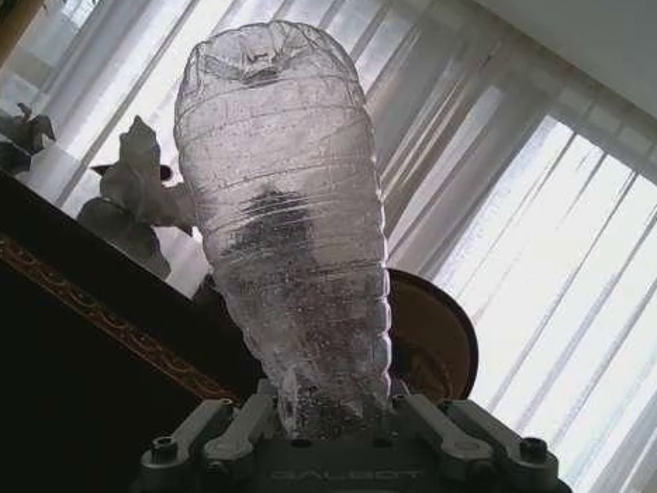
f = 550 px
Question: What's the range from the camera to the spot at (383,107)?
Answer: 2.58 meters.

Question: How far from the camera would you say the spot at (625,120) is?
Answer: 2.63 meters.

Question: How much distance separates the camera from the spot at (410,252)?
Answer: 2.56 meters.

Question: depth from camera for the spot at (555,247)
Answer: 2.58 meters.

Question: The spot at (555,247) and the spot at (410,252): distance?
Answer: 0.67 meters.

Question: What distance separates the spot at (477,254) from the camera?
Answer: 2.57 meters.

